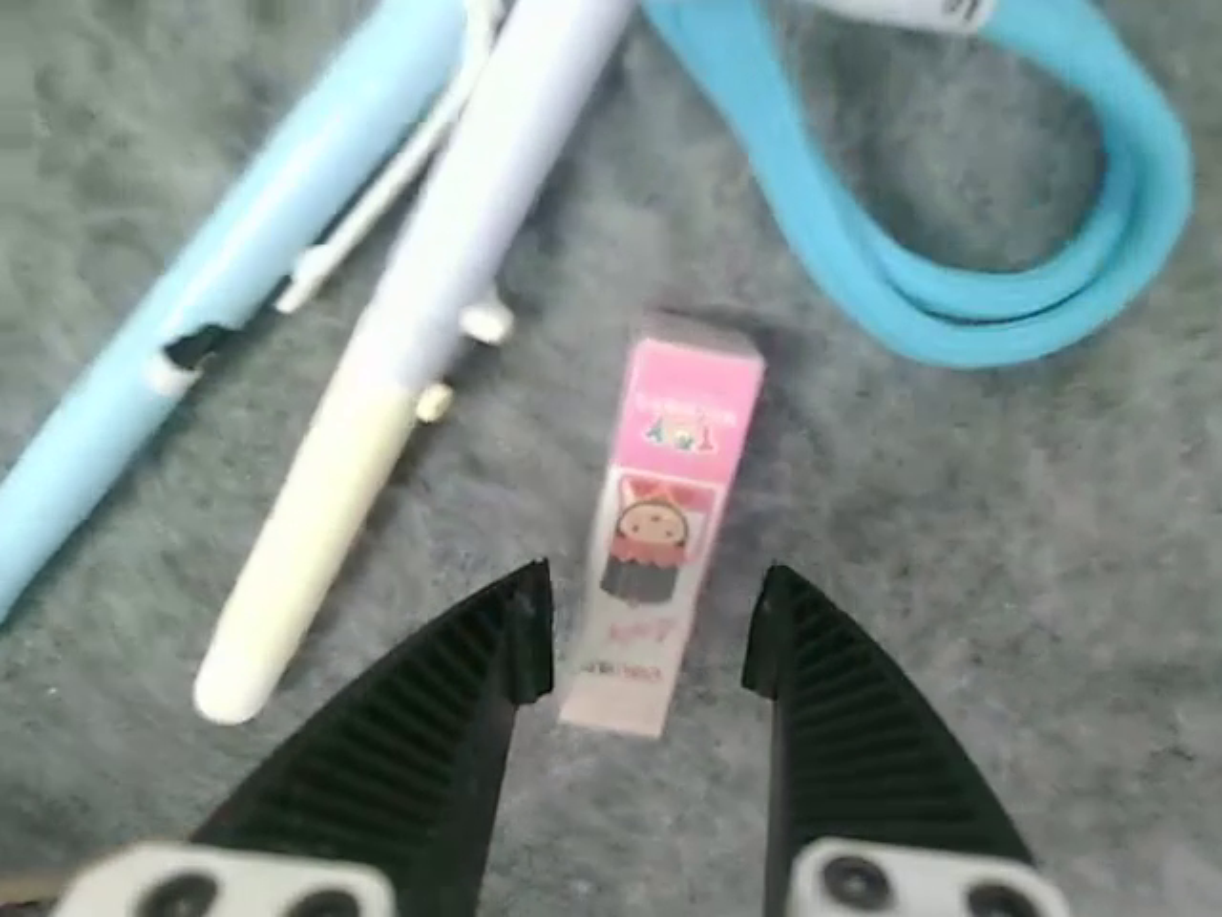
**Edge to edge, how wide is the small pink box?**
I'd estimate 0.7 in.

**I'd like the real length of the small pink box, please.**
2.4 in.

